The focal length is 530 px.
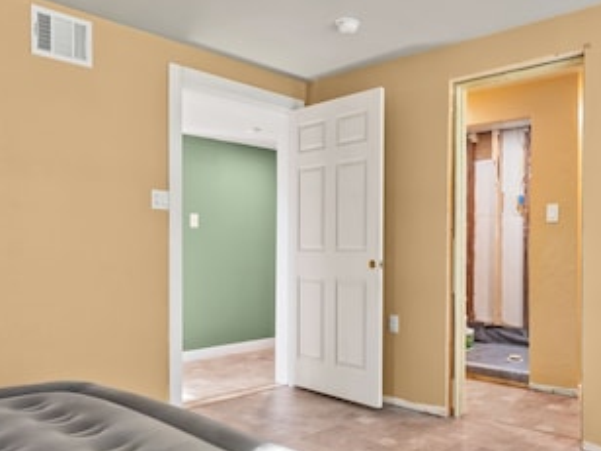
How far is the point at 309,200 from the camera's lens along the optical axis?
3980mm

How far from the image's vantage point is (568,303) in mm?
3597

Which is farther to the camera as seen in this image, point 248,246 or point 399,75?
point 248,246

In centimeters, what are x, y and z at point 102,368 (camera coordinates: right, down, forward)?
(-108, 81, 310)

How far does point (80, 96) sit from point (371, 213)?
1801 millimetres

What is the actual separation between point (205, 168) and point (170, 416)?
409 centimetres

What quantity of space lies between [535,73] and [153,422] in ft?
8.92

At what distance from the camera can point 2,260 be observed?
9.32 feet

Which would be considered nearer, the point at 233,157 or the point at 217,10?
the point at 217,10

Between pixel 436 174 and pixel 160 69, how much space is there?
1.81 meters

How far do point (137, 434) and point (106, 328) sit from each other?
1894 mm

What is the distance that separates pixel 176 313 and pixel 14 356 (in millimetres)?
881

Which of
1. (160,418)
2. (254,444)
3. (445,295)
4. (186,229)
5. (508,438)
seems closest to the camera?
(254,444)

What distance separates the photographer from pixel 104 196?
318 centimetres

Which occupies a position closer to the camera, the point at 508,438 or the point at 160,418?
the point at 160,418

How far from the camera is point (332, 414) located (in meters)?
3.38

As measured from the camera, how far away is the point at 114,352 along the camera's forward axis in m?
3.16

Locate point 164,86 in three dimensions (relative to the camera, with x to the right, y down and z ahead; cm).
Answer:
(-80, -83, 343)

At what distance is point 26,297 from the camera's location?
9.51 feet

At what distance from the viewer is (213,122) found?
4.89m

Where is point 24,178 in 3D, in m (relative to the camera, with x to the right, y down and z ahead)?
(-1.37, -0.23, 2.93)

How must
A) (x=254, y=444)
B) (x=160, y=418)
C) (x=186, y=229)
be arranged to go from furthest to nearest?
(x=186, y=229)
(x=160, y=418)
(x=254, y=444)

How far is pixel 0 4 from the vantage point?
2882 millimetres
